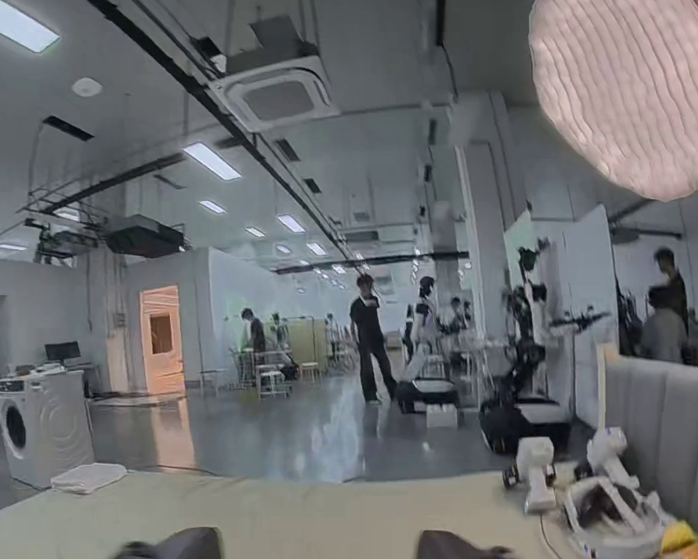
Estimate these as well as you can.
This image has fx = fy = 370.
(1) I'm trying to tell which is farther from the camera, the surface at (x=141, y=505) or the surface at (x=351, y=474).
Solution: the surface at (x=351, y=474)
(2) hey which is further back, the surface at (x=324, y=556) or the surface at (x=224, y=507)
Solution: The surface at (x=224, y=507) is deeper.
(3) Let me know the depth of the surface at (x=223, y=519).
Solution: I'd estimate 812 millimeters.
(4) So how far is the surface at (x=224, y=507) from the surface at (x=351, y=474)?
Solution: Close to 1660 millimeters.
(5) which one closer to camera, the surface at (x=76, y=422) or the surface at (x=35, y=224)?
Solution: The surface at (x=76, y=422), it seems.
